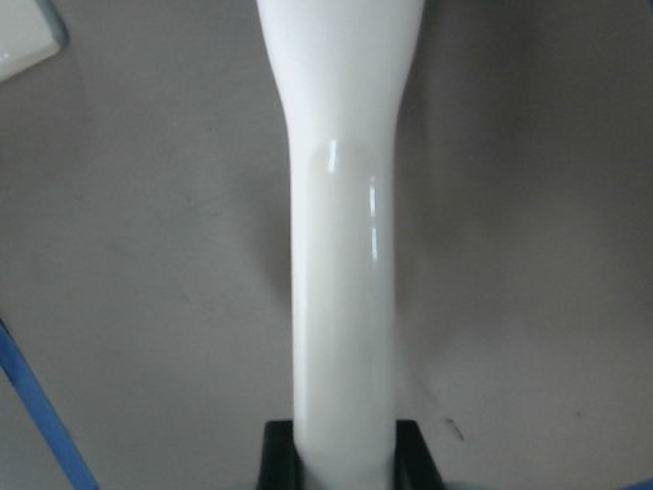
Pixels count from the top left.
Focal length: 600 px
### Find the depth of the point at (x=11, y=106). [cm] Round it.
19

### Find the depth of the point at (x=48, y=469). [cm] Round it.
23

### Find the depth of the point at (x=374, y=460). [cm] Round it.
14

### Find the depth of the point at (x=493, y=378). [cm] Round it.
20

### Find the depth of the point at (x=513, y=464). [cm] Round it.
21

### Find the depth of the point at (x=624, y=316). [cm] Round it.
19

